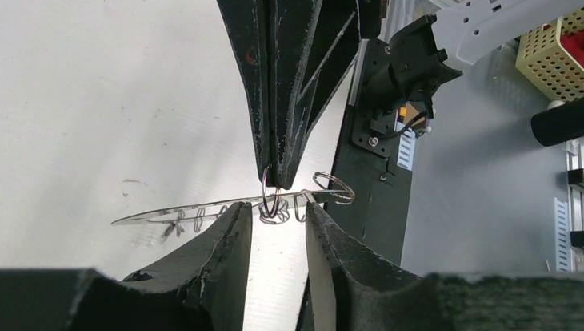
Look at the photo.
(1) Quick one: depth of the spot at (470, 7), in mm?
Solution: 389 mm
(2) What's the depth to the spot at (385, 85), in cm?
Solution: 49.2 cm
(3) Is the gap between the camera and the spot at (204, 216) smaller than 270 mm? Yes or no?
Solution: no
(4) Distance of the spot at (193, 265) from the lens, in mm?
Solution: 79 mm
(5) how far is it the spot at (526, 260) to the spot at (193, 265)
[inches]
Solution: 26.6 in
